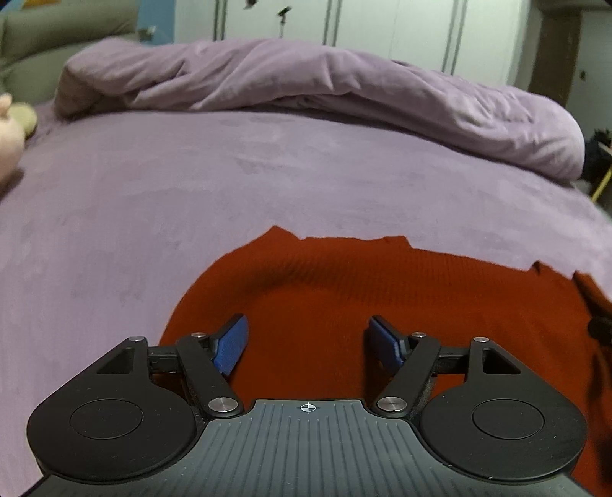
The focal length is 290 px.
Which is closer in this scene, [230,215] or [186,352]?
[186,352]

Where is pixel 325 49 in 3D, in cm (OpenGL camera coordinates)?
(4.1, 45.6, -52.1)

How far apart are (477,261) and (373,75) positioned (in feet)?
1.55

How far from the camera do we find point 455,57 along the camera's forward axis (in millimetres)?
1328

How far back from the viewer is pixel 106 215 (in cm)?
24.8

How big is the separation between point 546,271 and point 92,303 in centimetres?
41.9

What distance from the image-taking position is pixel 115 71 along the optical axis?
0.51 metres

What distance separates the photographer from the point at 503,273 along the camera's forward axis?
0.672ft

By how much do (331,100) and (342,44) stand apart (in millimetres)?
1372

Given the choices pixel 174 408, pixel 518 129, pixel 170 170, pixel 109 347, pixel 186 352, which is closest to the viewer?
pixel 174 408

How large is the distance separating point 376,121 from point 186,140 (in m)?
0.40

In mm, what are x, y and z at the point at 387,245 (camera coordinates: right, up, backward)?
(64, 6, -222)

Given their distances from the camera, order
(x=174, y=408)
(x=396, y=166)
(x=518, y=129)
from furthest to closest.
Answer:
1. (x=518, y=129)
2. (x=396, y=166)
3. (x=174, y=408)

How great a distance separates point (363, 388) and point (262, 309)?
0.240ft

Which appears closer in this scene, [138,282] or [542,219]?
[138,282]

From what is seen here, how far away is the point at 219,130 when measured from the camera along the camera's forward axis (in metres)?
0.46

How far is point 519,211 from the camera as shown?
0.35 metres

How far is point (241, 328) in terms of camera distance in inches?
5.04

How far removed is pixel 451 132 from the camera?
0.52m

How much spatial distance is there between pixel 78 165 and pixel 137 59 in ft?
1.39

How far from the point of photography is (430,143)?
51.9cm

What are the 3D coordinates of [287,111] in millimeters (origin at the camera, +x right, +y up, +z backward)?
(-43, 315, -579)

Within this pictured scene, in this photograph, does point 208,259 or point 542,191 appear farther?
point 542,191
